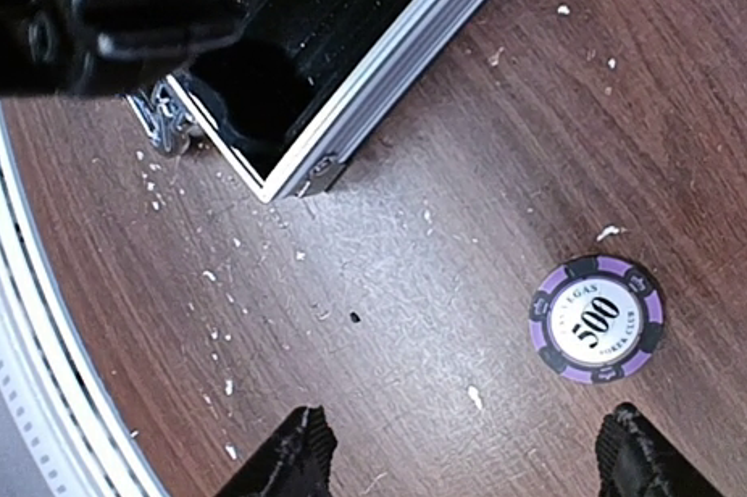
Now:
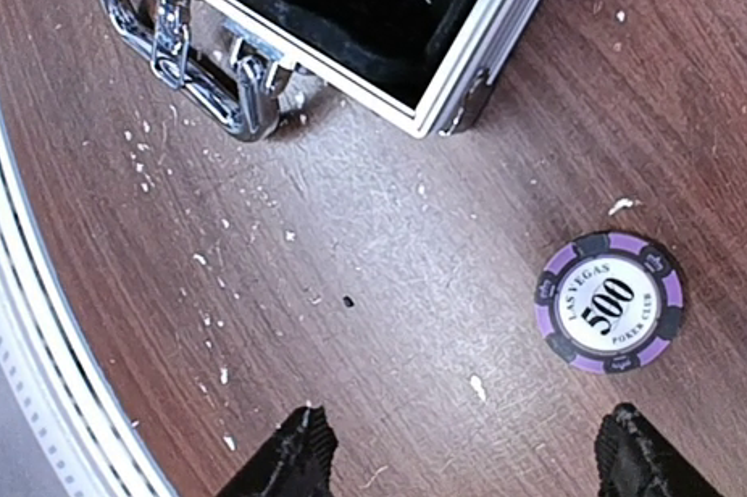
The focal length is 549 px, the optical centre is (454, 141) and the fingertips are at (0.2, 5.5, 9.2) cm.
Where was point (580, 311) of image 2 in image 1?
[570, 327]
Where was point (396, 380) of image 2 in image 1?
[398, 390]
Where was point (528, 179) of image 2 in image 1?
[525, 208]
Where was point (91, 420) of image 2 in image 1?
[87, 430]
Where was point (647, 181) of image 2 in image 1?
[632, 211]
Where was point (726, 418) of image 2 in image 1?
[702, 425]
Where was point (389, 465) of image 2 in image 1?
[388, 471]
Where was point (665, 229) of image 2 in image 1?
[647, 254]
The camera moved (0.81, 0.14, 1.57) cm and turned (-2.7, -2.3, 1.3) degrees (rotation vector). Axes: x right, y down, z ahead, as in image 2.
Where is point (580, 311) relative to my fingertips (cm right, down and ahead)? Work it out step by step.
Same point in image 1: (570, 327)
Lens distortion: too large to triangulate
Estimated depth ≈ 13.8 cm
Right of the camera ≈ 3.3 cm
Down from the camera ≈ 4.5 cm
Offset = (right, down, depth) - fingertips = (3.3, 4.5, 13.8) - (0.2, 5.5, 9.2) = (3.1, -1.0, 4.6) cm
Between the fingers? no
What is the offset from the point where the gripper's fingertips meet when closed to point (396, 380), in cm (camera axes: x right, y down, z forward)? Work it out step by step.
Same point in image 1: (398, 390)
Lens distortion: significant, but it mostly cancels in the depth
Corrected for the turn = (398, 390) rotated by (2.7, 2.3, -1.3) degrees = (426, 360)
Shift in x = 426 - 396 = 30 px
Pixels from centre = 426 - 454 = -28 px
Depth = (focal length * move right - pixels from centre * move ahead) / shift = (549 * 0.81 - (-28) * 1.57) / 30 = (444.69 - (-43.96)) / 30 = 488.65 / 30 = 16.3 cm
Right of the camera ≈ -1.9 cm
Down from the camera ≈ 7.6 cm
Offset = (right, down, depth) - fingertips = (-1.9, 7.6, 16.3) - (0.2, 5.5, 9.2) = (-2.1, 2.1, 7.1) cm
Between the fingers? no
